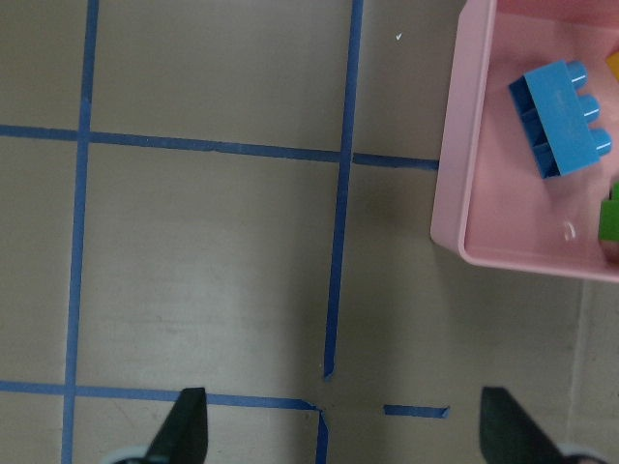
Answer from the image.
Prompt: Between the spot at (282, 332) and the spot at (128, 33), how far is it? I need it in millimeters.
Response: 310

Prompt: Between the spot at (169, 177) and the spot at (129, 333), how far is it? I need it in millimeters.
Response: 151

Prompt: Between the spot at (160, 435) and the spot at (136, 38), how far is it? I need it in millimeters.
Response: 392

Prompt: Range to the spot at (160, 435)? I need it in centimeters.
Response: 11.6

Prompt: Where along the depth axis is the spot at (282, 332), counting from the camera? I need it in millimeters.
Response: 425

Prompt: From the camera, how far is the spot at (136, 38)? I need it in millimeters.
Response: 409

